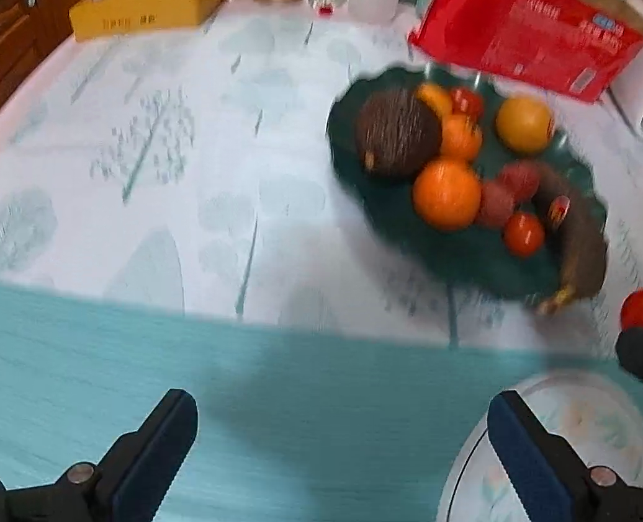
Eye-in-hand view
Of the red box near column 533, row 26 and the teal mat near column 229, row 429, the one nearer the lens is the teal mat.
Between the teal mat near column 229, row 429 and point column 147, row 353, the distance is 2.5 inches.
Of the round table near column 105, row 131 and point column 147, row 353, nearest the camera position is point column 147, row 353.
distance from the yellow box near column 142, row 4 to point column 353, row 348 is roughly 17.3 inches
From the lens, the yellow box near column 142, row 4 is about 13.3 inches away.
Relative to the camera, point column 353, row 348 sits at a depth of 8.3 inches.
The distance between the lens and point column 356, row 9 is 15.9 inches.
